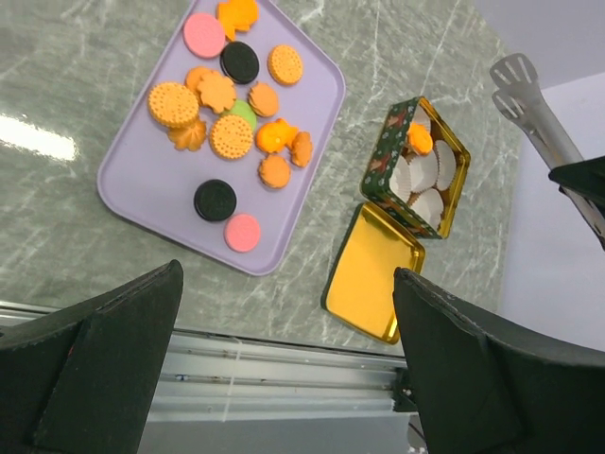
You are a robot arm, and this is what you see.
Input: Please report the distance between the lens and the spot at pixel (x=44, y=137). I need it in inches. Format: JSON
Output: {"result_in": 12.6}
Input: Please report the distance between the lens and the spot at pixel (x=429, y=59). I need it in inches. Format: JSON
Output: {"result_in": 26.0}
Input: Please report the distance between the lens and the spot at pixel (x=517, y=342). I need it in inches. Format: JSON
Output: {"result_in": 2.9}
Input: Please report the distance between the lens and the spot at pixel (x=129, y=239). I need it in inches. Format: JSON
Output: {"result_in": 14.3}
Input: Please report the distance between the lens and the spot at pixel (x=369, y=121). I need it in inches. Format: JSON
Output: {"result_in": 22.3}
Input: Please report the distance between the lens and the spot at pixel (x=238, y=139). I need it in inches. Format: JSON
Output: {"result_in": 16.1}
